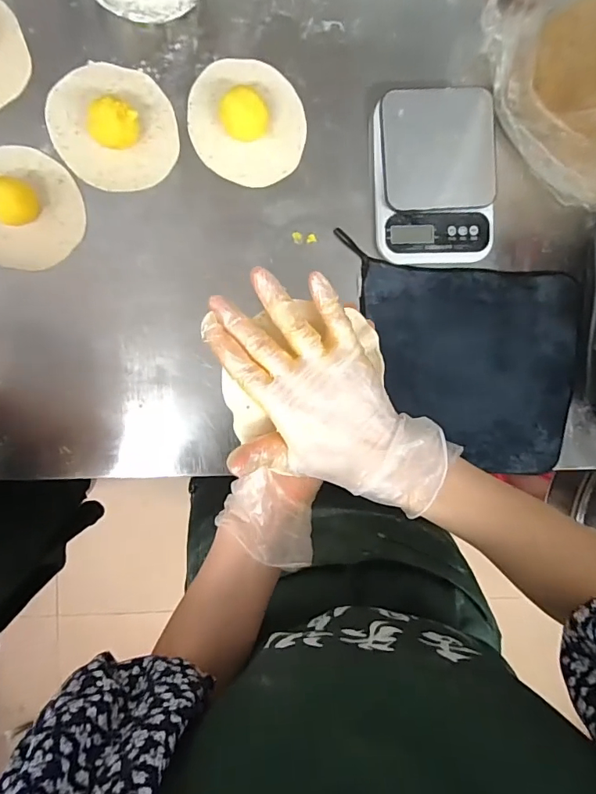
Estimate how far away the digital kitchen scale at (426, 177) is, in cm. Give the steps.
Edge pixels: (433, 87), (433, 267)
Real span: about 22.1 cm
Span in pixels = 267 - 87 = 180 px
Focal length: about 460 px
Depth = focal length * real span / span in pixels = 460 * 22.1 / 180 = 56.5 cm
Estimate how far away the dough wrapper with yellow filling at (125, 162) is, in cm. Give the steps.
Edge pixels: (46, 126), (177, 126)
Real span: about 14.8 cm
Span in pixels = 177 - 46 = 131 px
Depth = focal length * real span / span in pixels = 460 * 14.8 / 131 = 52.0 cm
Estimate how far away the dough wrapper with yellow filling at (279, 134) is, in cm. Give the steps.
Edge pixels: (247, 59), (247, 187)
Real span: about 14.9 cm
Span in pixels = 187 - 59 = 128 px
Depth = focal length * real span / span in pixels = 460 * 14.9 / 128 = 53.5 cm
